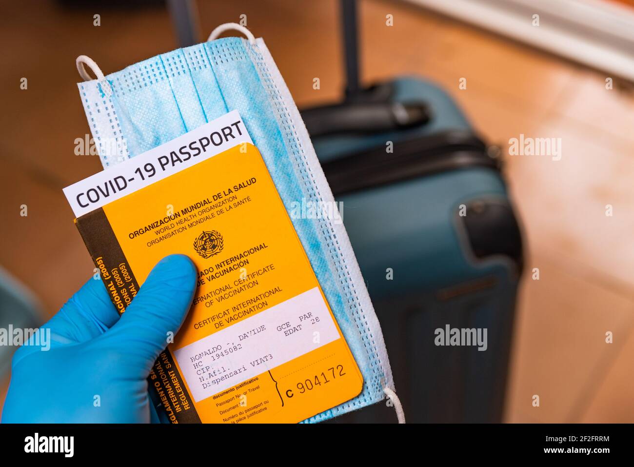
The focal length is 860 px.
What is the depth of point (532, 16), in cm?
52.1
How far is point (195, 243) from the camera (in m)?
0.392
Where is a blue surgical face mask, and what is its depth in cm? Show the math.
Location: (280, 144)
Endpoints: (156, 58), (401, 416)
Apparent size = sqrt((401 - 156)^2 + (416 - 58)^2) = 434 px
Actual size: about 20.2 cm
Depth = focal length * actual size / apparent size = 860 * 20.2 / 434 = 40.0 cm
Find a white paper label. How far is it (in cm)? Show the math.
Location: (158, 164)
Endpoints: (70, 203), (243, 124)
Apparent size = sqrt((243 - 70)^2 + (203 - 124)^2) = 190 px
Actual size: about 8.6 cm
Depth = focal length * actual size / apparent size = 860 * 8.6 / 190 = 38.9 cm
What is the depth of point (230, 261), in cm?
39.3
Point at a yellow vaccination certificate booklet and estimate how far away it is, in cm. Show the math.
Location: (237, 293)
Endpoints: (143, 158), (306, 416)
Apparent size = sqrt((306 - 143)^2 + (416 - 158)^2) = 305 px
Actual size: about 14.1 cm
Depth = focal length * actual size / apparent size = 860 * 14.1 / 305 = 39.8 cm
